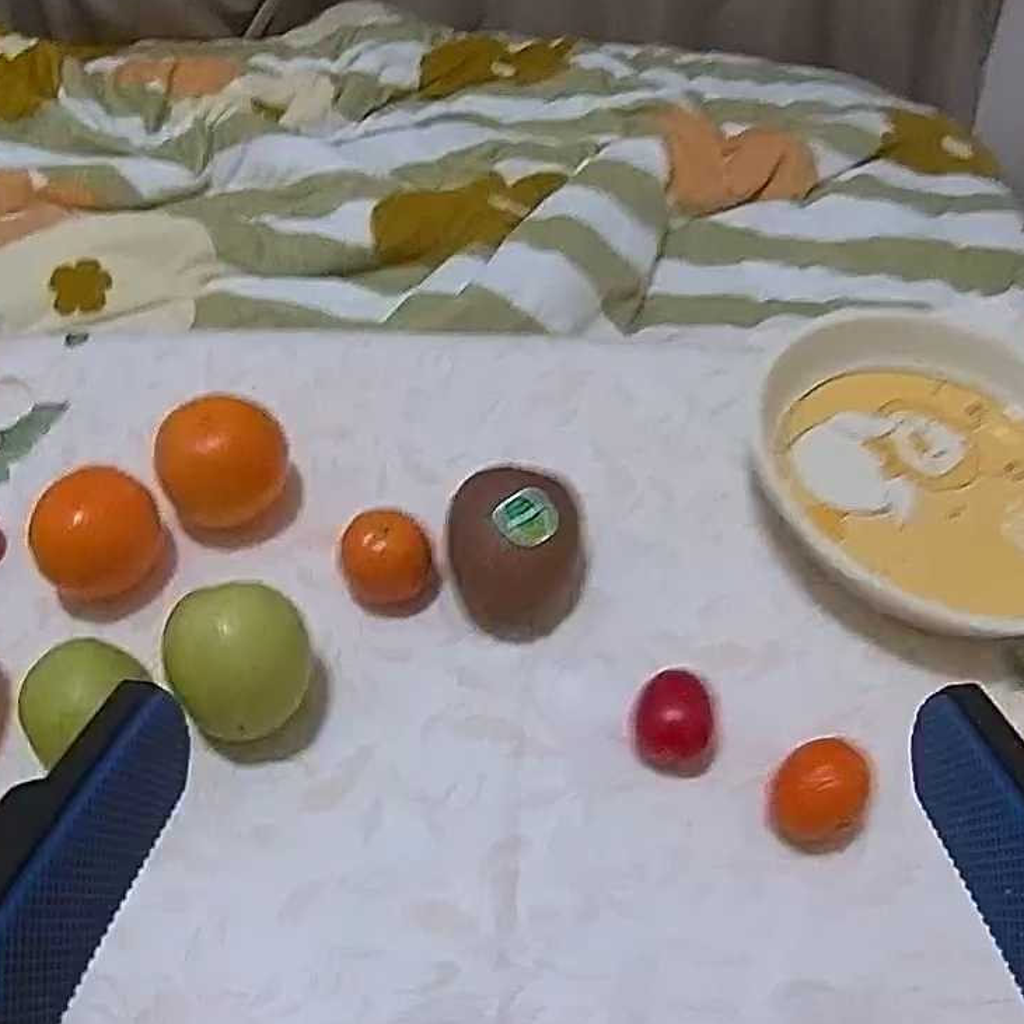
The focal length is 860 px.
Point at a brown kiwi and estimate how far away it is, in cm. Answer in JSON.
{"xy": [516, 552], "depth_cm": 30.6}
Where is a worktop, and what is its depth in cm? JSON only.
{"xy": [544, 1007], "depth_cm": 22.3}
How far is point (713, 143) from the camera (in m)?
0.948
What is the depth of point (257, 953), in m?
0.230
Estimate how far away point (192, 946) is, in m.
0.229
